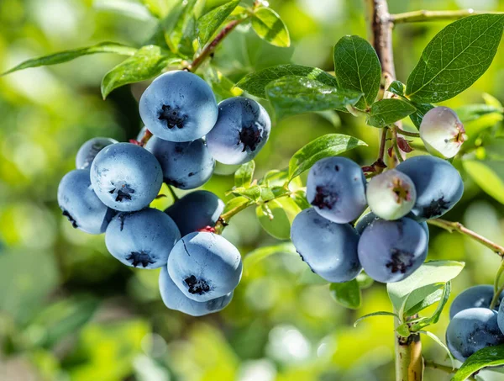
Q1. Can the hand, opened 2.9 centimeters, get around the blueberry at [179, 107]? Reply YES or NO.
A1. YES.

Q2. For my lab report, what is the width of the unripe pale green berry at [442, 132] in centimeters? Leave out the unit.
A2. 1.0

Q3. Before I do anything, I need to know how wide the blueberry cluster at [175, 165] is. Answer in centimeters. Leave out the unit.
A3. 3.5

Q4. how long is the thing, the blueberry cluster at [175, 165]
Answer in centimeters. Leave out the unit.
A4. 5.2

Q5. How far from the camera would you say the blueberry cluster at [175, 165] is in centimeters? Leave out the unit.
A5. 20.2

